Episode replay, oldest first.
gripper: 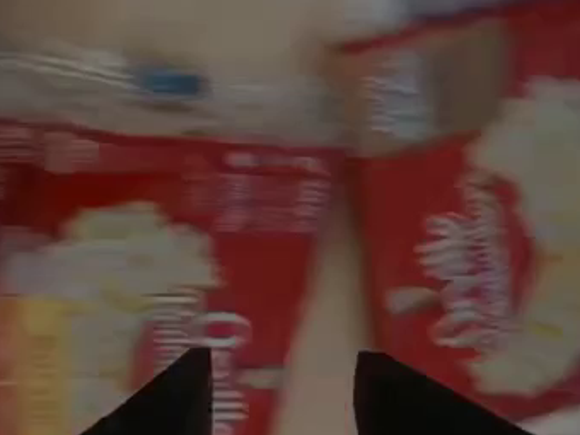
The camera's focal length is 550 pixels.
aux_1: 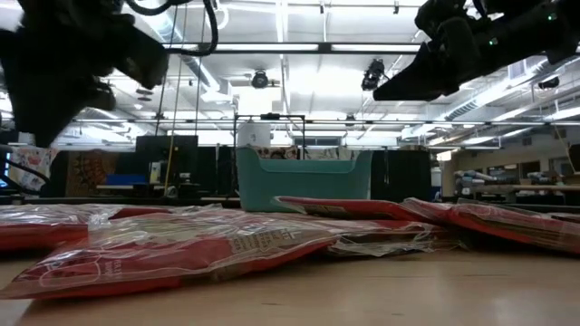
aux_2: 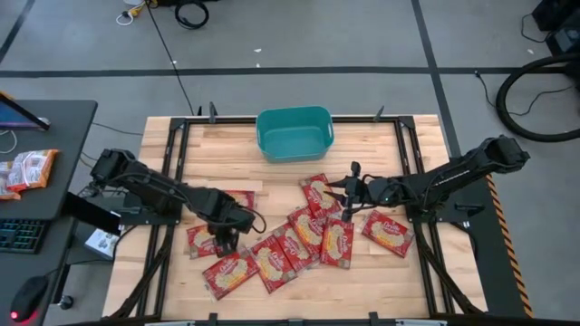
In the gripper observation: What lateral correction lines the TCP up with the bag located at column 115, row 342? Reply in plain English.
Estimate: 4.9 centimeters left.
